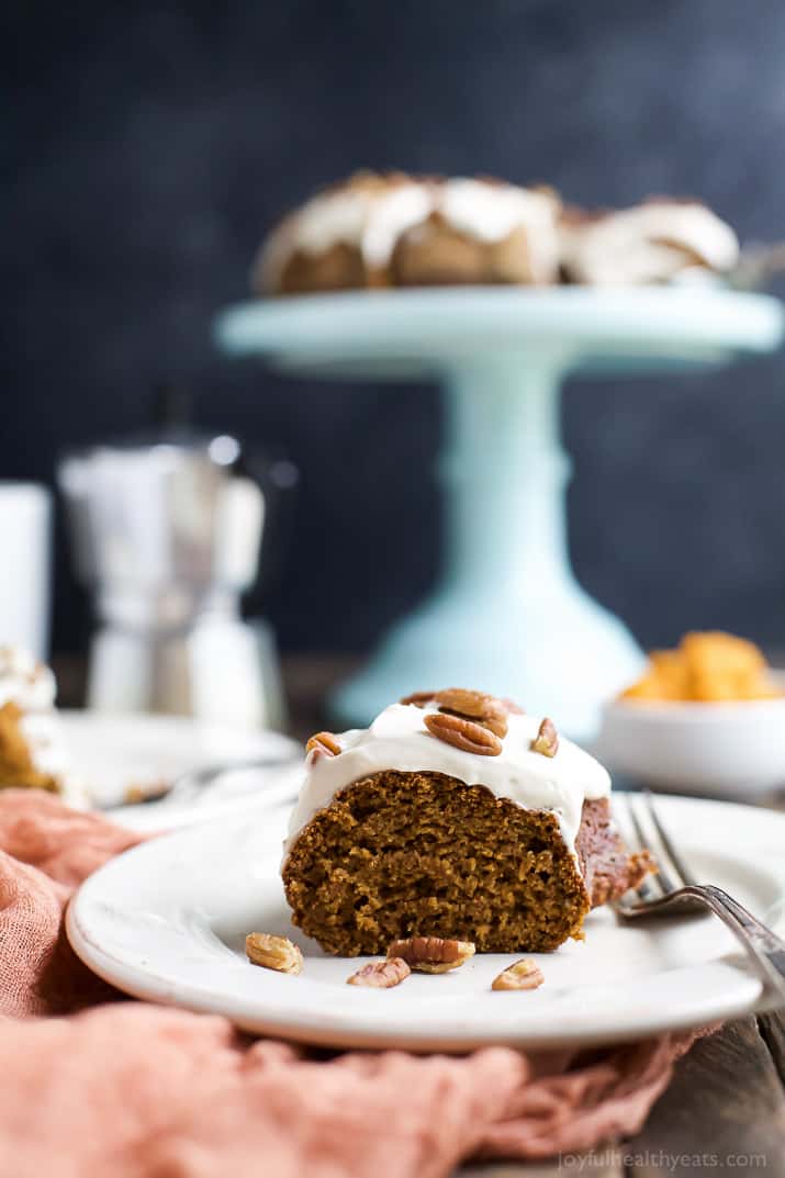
How far from the camera would you say the chopped pecan piece located at (x=432, y=953) is? In meters, please. Number only.
0.57
How far from the camera would you say the mint blue cake stand is? In meters, please. Number only.
1.14
How far from the camera would you say the spot at pixel (x=732, y=526) is? In meters, please. Number only.
1.35
How far from the camera would you say the silver moka pot is? In meters, please. Number only.
1.08
How far from the camera would you say the pecan half on frosting located at (x=463, y=735) is? In meters, please. Number only.
0.60
How far from the camera would you say the spot at pixel (x=97, y=257) is? In meters, please. Number only.
1.41
Estimate depth: the spot at pixel (x=357, y=504). In meters, please. Number only.
1.39
